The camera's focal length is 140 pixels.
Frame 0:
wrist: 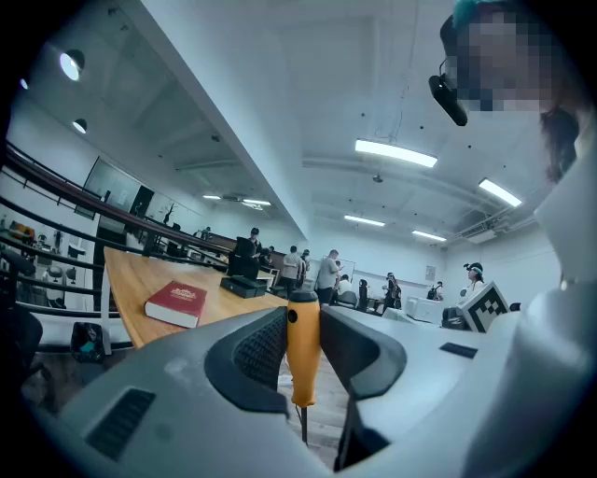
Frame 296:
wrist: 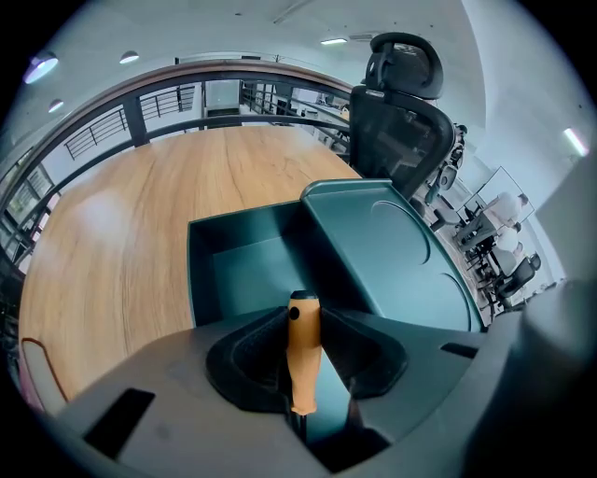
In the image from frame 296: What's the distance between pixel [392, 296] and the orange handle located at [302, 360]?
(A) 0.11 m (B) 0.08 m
B
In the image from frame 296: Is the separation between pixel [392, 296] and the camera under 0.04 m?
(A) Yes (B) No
B
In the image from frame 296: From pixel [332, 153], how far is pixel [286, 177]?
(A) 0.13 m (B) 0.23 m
B
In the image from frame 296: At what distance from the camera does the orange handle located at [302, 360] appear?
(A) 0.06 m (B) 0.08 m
B
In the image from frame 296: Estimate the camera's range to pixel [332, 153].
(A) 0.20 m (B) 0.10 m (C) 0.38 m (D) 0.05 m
C
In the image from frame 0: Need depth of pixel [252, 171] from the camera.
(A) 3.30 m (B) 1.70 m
B
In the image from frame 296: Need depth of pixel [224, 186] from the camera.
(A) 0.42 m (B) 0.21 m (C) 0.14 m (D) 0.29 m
B
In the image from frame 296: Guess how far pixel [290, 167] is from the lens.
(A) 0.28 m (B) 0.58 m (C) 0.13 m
A
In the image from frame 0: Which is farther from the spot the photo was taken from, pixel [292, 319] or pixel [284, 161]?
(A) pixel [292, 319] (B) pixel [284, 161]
B
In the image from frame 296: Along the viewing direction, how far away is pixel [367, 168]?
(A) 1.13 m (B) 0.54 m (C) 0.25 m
B
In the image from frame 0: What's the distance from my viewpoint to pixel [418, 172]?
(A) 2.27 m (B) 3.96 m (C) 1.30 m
A
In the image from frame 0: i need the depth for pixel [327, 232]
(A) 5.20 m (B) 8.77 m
A
